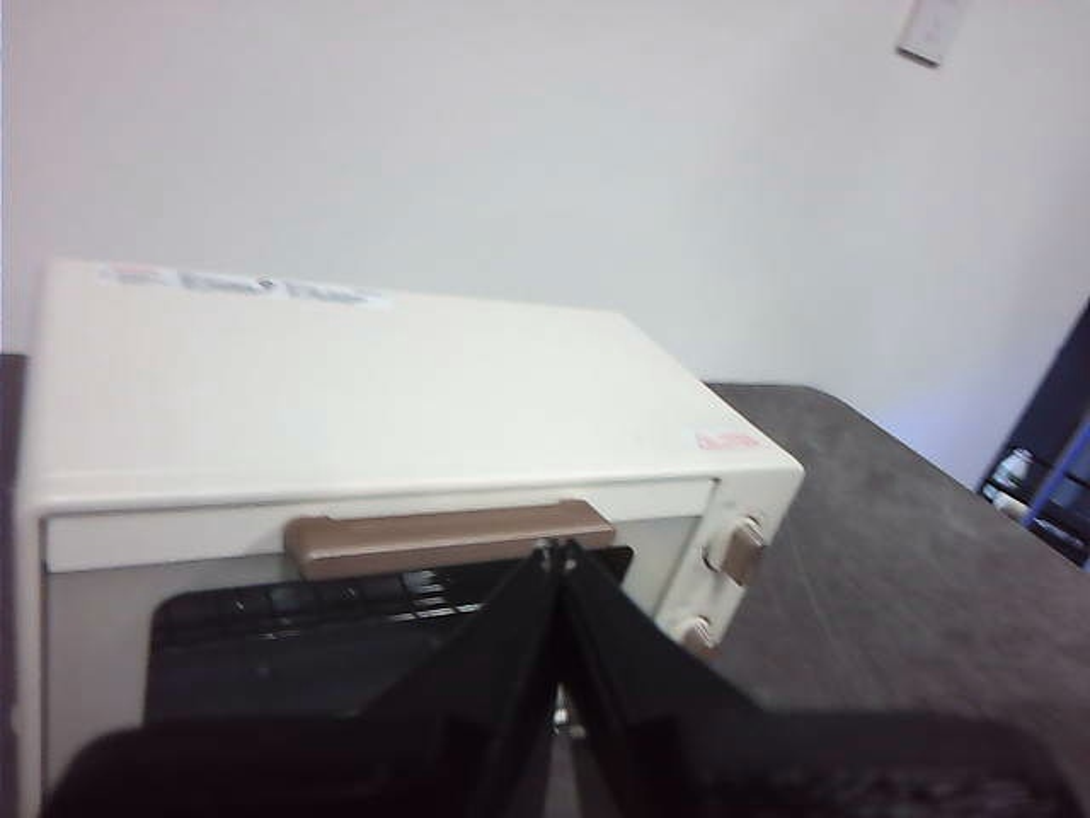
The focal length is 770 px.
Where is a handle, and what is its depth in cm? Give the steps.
Location: (447, 537)
Edges: (285, 550), (613, 528)
Size in pixels = √((613 − 285)² + (550 − 528)²) = 329 px
True size ≈ 13.3 cm
Distance from the camera = focal length × true size / size in pixels = 770 × 13.3 / 329 = 31.1 cm
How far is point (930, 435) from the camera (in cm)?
136.5
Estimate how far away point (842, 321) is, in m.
1.107
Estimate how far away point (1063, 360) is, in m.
1.445
